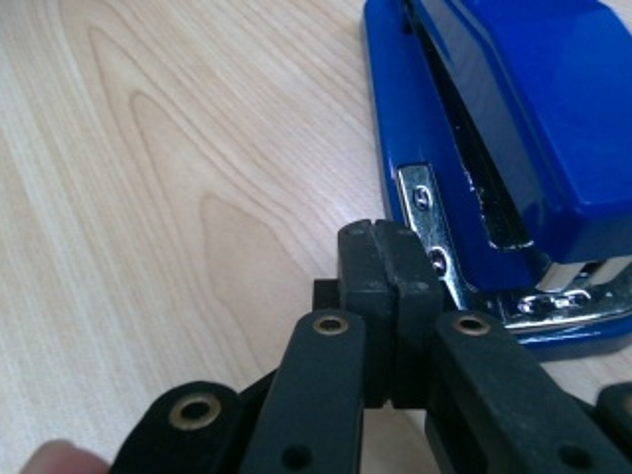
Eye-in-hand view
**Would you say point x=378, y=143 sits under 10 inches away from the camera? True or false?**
true

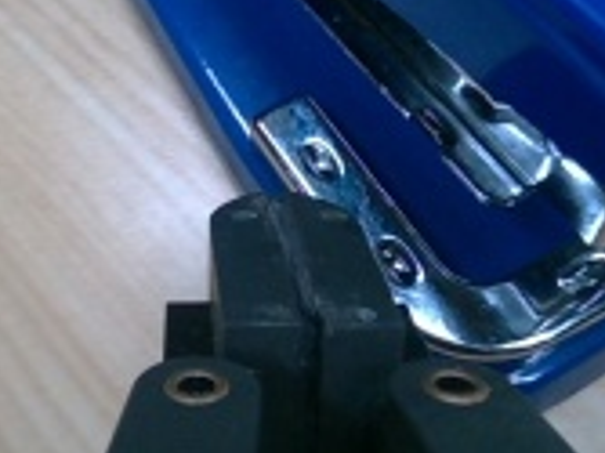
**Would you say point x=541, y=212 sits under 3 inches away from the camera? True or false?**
false

